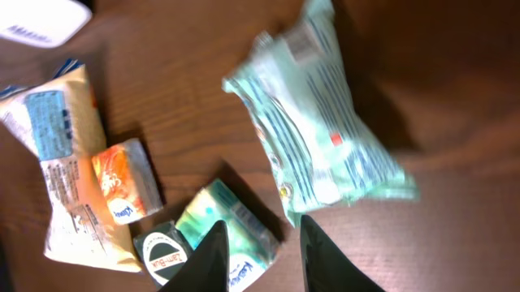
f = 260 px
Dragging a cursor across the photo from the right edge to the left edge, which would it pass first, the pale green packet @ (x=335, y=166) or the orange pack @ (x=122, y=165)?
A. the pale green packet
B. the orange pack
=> A
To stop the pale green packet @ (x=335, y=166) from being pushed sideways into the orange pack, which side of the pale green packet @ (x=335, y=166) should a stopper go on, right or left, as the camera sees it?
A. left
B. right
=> A
